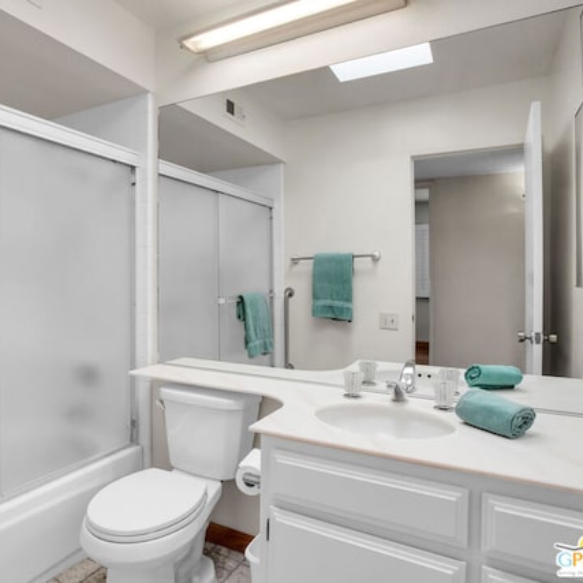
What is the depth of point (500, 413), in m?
1.226
